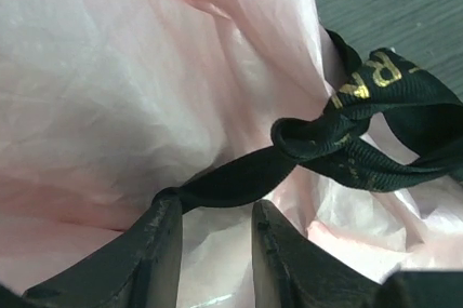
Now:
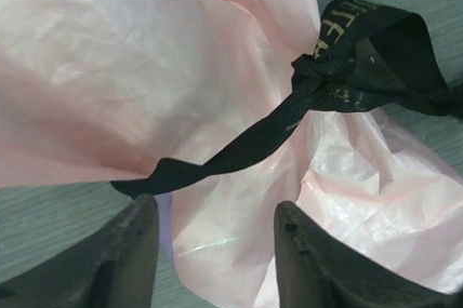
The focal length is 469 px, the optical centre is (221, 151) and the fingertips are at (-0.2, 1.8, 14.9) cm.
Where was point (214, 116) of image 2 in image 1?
[200, 166]
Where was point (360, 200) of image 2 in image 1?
[380, 248]
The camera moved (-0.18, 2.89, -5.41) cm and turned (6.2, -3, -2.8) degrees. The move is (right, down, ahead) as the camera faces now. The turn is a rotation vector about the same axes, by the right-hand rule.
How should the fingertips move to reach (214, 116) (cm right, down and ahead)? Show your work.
Same point in image 1: (200, 166)
Lens distortion: small
Without the rotation = (200, 166) rotated by (-6.2, 3, 2.8) degrees = (223, 217)
Parallax in y = 217 - 116 = 101 px
Pixels from centre = 217 - 151 = 66 px
Depth = (focal length * move down - pixels from centre * move ahead) / parallax = (469 * 2.89 - 66 * (-5.41)) / 101 = (1355.41 - (-357.06)) / 101 = 1712.47 / 101 = 17.0 cm
Right of the camera = (x - centre x) * depth / focal length = (214 - 221) * 17.0 / 469 = -0.3 cm
Down from the camera = (y - centre y) * depth / focal length = (116 - 151) * 17.0 / 469 = -1.3 cm
Offset = (right, down, depth) - fingertips = (-0.3, -1.3, 17.0) - (-0.2, 1.8, 14.9) = (-0.1, -3.1, 2.1) cm
Between the fingers? no
